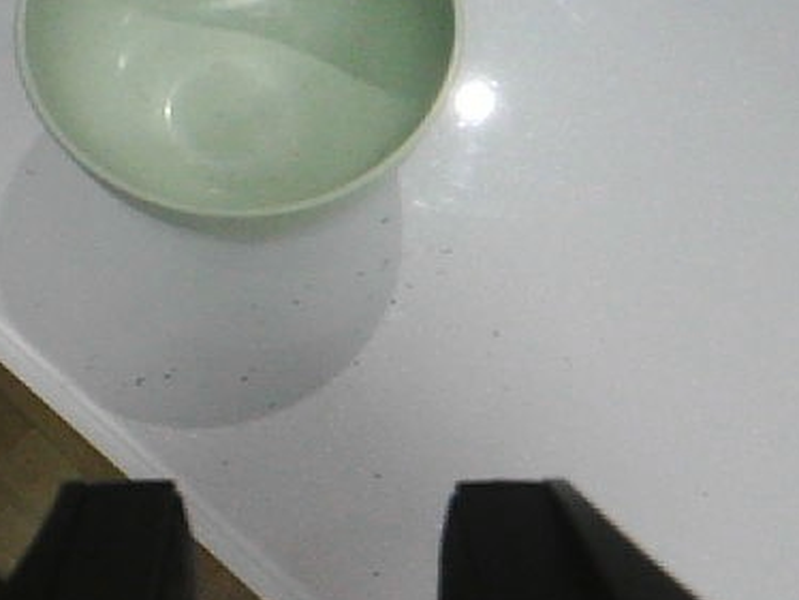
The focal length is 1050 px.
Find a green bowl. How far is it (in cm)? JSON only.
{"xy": [240, 13], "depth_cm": 36.8}
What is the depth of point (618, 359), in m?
0.341
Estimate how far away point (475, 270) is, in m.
0.352
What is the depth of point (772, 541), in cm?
32.0
